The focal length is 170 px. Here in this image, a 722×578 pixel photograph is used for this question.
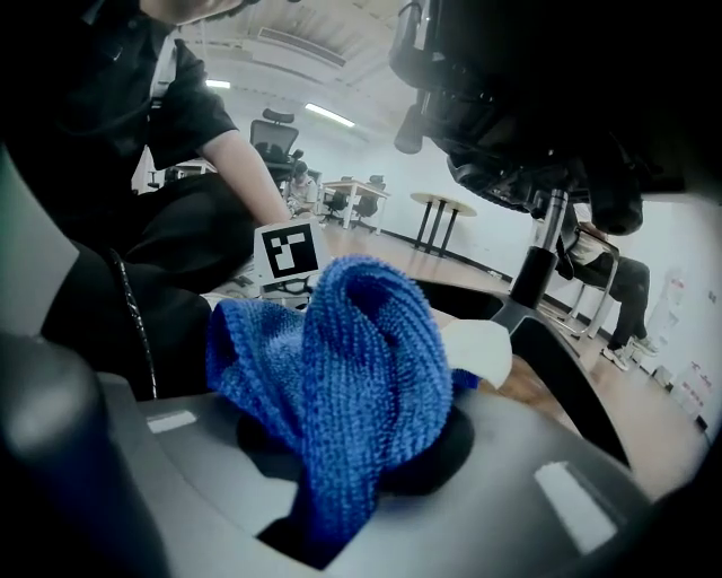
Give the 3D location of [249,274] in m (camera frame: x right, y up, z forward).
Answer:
(-0.194, 0.015, 0.273)

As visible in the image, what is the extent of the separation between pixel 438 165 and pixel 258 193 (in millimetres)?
3213

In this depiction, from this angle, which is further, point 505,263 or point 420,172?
point 420,172

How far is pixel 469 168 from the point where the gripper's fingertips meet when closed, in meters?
0.43

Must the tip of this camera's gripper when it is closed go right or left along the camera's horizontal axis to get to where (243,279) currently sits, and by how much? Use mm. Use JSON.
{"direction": "left", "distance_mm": 191}

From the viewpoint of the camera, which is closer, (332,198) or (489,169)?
(489,169)

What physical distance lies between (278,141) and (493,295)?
2.14 metres

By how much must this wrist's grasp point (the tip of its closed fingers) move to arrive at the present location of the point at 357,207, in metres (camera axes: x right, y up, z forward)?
(-0.031, 1.602, 3.172)

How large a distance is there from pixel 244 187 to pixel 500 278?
2.71m

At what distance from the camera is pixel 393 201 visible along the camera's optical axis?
3024 millimetres

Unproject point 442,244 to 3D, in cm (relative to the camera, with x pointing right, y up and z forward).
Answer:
(128.0, 59.7, 240.9)

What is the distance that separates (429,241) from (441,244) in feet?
0.85

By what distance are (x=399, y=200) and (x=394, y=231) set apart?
60.3cm

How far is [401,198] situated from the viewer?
114.41 inches

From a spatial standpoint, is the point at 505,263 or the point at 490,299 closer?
the point at 490,299

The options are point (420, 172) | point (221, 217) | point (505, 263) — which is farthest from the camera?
point (420, 172)

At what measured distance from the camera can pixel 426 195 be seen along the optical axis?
6.922 feet

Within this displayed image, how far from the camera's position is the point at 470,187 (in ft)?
1.09

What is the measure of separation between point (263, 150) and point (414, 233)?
8.008 ft

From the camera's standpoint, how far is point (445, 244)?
2387mm

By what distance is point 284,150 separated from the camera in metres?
1.42

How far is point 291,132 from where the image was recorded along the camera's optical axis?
4.542ft

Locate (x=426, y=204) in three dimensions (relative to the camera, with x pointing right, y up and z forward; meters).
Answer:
(1.074, 1.242, 2.441)

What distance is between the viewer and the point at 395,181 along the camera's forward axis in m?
2.96

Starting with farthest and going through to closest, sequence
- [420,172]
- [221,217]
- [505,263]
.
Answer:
1. [420,172]
2. [505,263]
3. [221,217]

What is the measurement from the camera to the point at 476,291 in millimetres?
240
